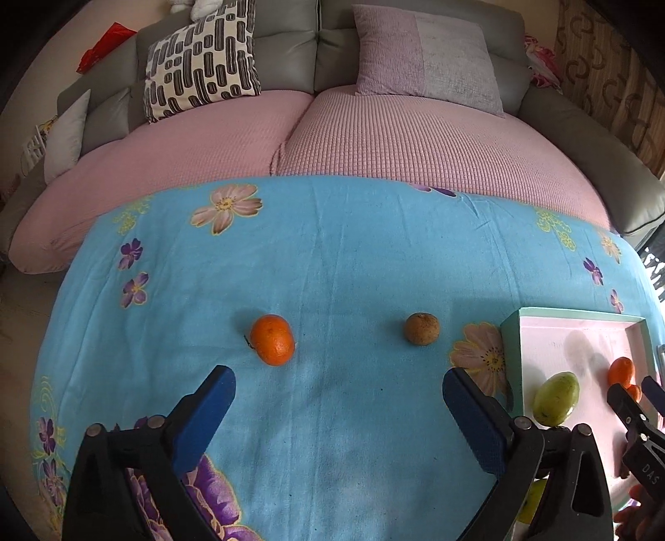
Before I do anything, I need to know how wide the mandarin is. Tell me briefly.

The real width of the mandarin is roughly 1.2 inches.

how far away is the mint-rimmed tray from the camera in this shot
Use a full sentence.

From the lens, the mint-rimmed tray is about 6.3 inches away.

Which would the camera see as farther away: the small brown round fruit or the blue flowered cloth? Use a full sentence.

Out of the small brown round fruit and the blue flowered cloth, the one further from the camera is the blue flowered cloth.

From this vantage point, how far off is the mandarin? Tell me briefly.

The mandarin is at a depth of 6.4 inches.

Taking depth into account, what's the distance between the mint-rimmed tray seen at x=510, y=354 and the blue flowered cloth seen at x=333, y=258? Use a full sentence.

A string stretched from the mint-rimmed tray to the blue flowered cloth would measure 6.7 inches.

